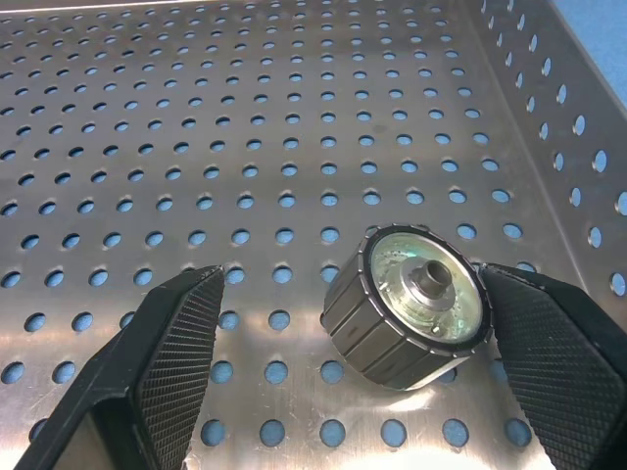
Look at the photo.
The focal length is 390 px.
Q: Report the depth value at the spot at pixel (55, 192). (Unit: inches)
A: About 6.3 inches.
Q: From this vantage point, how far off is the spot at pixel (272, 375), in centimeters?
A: Maybe 11.6 centimeters.
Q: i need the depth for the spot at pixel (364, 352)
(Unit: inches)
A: 3.9 inches from the camera.
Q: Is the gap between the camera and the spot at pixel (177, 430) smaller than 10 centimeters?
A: yep
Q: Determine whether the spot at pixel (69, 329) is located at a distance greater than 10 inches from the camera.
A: nope
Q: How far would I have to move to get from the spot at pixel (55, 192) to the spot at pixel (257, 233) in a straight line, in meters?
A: roughly 0.088 meters
